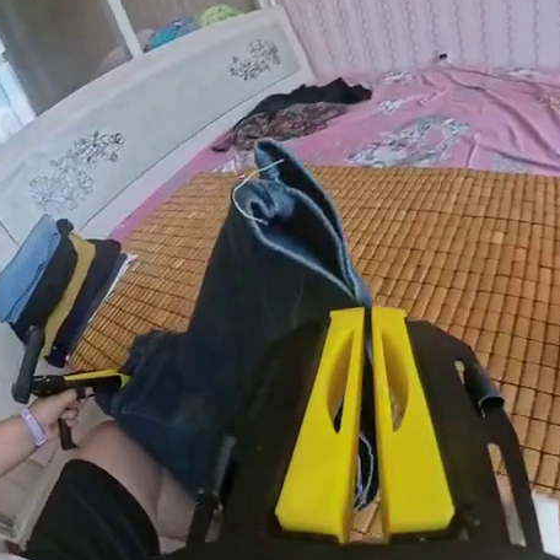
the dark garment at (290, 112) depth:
1.448 m
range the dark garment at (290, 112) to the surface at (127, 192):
0.778 m
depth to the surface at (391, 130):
1.126 m
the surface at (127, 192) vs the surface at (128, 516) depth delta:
0.962 m
